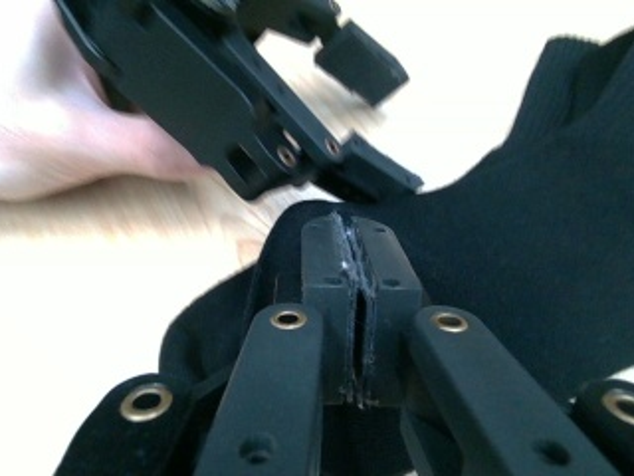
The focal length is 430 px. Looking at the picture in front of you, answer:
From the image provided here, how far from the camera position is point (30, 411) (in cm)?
14.0

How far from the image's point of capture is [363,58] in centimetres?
19.1

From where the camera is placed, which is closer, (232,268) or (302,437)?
(302,437)

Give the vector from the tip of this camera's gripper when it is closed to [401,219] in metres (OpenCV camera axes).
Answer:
(0.026, -0.014, 0.056)

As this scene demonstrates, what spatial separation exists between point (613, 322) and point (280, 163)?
4.87 inches

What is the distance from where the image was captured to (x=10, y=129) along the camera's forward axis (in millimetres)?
138

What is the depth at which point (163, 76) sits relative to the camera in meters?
0.116

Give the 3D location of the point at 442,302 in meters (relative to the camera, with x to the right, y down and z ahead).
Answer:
(0.045, 0.023, 0.154)

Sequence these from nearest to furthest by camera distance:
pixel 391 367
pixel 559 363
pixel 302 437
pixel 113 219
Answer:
pixel 302 437 < pixel 391 367 < pixel 559 363 < pixel 113 219

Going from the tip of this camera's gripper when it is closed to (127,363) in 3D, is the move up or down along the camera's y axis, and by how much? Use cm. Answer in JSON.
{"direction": "down", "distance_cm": 3.8}

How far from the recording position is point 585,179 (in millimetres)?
181

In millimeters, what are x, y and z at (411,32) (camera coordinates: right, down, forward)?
(55, -121, 254)

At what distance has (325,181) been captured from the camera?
15.1cm

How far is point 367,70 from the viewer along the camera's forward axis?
19.6cm

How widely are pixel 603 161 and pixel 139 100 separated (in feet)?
0.597

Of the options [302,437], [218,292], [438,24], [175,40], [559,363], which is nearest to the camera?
[302,437]

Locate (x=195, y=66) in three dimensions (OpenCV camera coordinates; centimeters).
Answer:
(-3.2, -4.5, 11.3)

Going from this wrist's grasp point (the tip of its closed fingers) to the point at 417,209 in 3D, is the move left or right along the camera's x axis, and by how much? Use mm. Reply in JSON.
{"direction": "right", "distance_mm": 33}

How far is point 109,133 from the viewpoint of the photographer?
13.7 cm

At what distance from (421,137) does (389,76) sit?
3.2 centimetres

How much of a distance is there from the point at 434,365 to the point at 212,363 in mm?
97

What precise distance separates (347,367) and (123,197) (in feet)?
0.477

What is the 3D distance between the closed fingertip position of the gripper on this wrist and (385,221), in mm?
59

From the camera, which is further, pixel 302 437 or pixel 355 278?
pixel 355 278

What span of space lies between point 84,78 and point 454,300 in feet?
0.477

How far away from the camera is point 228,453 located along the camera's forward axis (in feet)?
0.153

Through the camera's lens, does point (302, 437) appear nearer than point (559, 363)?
Yes
